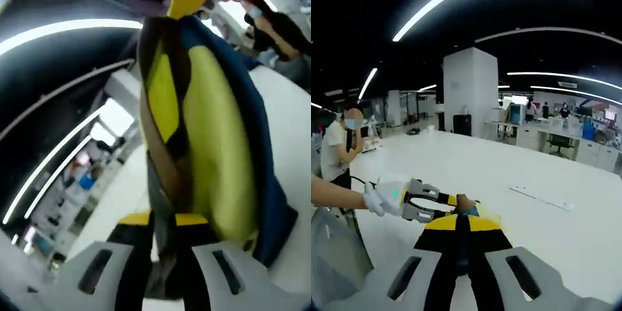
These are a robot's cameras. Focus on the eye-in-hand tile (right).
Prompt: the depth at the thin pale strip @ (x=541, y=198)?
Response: About 48.0 centimeters

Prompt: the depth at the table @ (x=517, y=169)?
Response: About 73.8 centimeters

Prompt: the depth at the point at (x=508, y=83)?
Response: About 619.4 centimeters

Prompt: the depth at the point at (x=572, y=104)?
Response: About 514.0 centimeters

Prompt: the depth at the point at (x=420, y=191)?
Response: About 26.2 centimeters

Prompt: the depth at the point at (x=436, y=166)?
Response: About 78.5 centimeters

